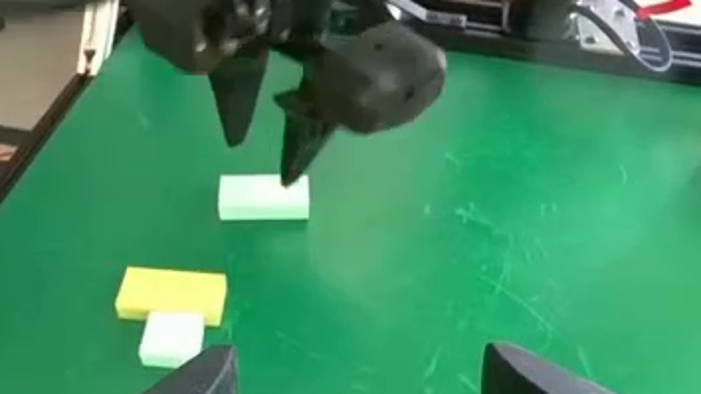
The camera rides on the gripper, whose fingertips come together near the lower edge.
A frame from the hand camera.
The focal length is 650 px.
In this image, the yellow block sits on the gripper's left.
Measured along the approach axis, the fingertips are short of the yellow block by 0.26 metres.
